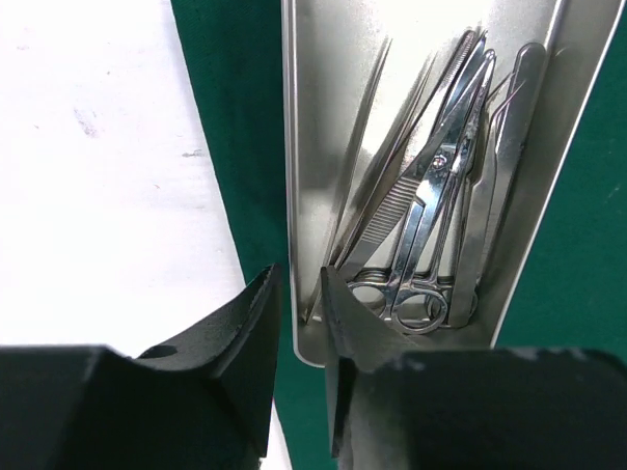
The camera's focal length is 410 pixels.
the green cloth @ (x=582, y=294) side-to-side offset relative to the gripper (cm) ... right by 13
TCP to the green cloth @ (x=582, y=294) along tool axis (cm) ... 2
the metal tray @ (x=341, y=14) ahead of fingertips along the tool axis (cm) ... 6
